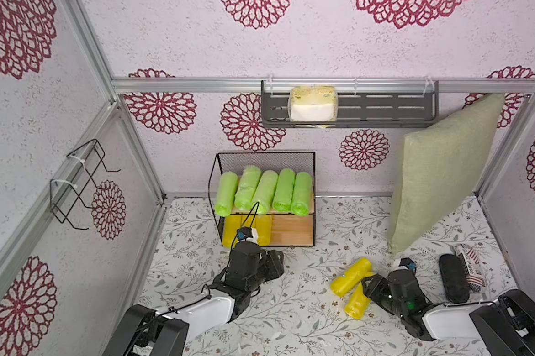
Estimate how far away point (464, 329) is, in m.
0.594
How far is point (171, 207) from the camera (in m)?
1.206
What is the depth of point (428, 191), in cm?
90.5
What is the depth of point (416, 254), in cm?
107.6
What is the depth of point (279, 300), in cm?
97.1
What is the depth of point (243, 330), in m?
0.917
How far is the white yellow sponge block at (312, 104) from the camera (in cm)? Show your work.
Opposite edges: (312, 83), (312, 126)
True span ≈ 11.6 cm
Span in the image = 126 − 83 = 43 px
Focal length ≈ 340 px
Distance = focal length × true span / span in the image = 340 × 11.6 / 43 = 91.7 cm
